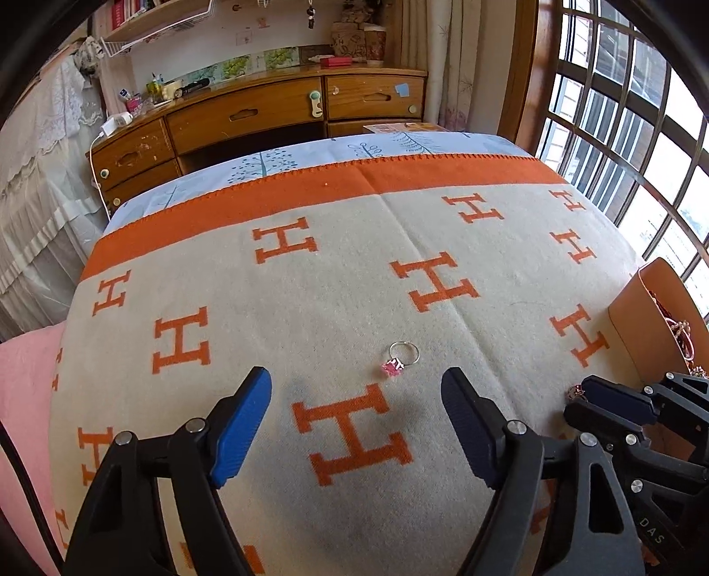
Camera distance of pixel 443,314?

0.159 m.

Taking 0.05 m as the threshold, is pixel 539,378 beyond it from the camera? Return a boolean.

True

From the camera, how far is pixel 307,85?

0.612 m.

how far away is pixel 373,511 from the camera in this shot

0.096 m.

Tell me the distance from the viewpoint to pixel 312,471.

0.108 m.

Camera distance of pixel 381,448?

0.115 m.

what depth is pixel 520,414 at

0.118 m.

